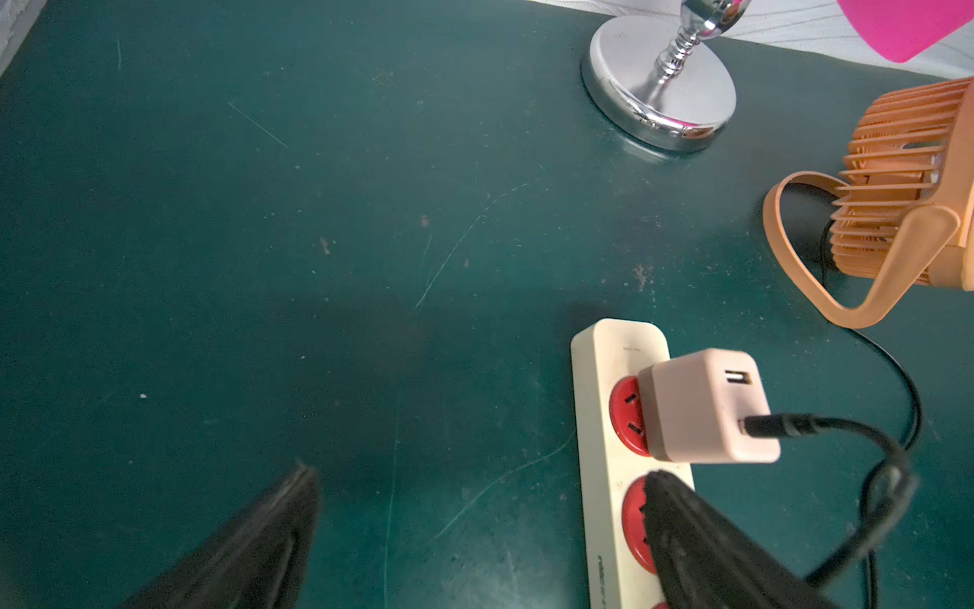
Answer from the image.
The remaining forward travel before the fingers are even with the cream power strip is 0.089 meters.
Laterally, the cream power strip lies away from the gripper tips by 0.070 meters right.
